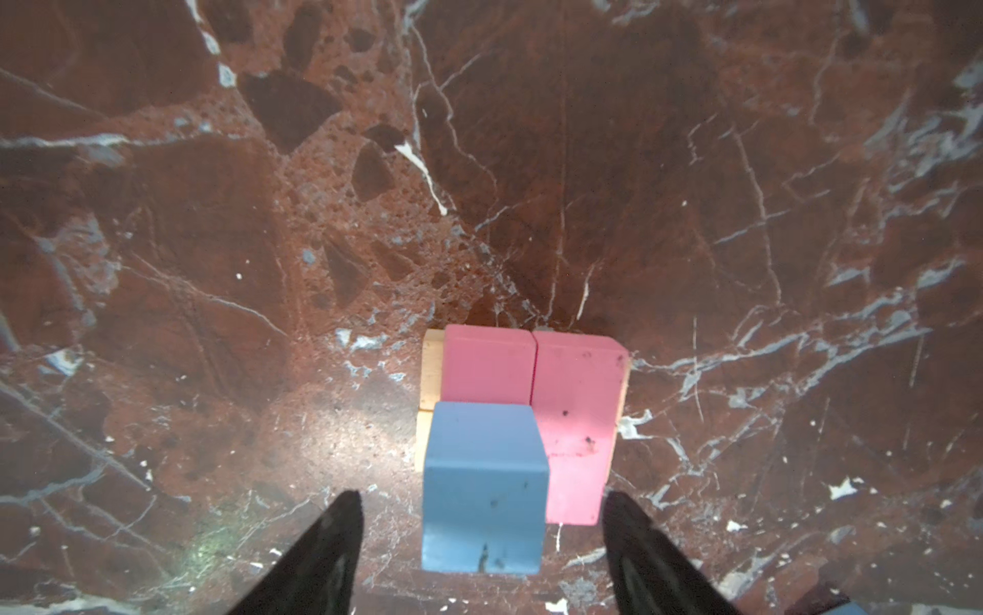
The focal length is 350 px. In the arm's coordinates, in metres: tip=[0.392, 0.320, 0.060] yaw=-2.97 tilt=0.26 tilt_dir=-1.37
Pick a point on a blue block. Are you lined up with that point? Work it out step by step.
Blue block: pixel (486, 466)
Where the gripper would land: (474, 508)
Offset right in the image ≈ 0.002 m
Offset up in the image ≈ 0.019 m
Image right, in the arm's axes = (cos(yaw), sin(yaw)) = (cos(-2.97), sin(-2.97)) = (-0.985, -0.171)
Image up, in the arm's axes = (-sin(yaw), cos(yaw)) = (0.171, -0.985)
Move = offset right × image right + offset up × image up = 0.002 × (-0.985, -0.171) + 0.019 × (0.171, -0.985) = (0.001, -0.019) m
New position = tip + move = (0.392, 0.320) + (0.001, -0.019) = (0.393, 0.301) m
Length of the move = √(0.001² + (-0.019)²) = 0.019 m
Lined up (within 0.02 m)? 0.019 < 0.02, so yes
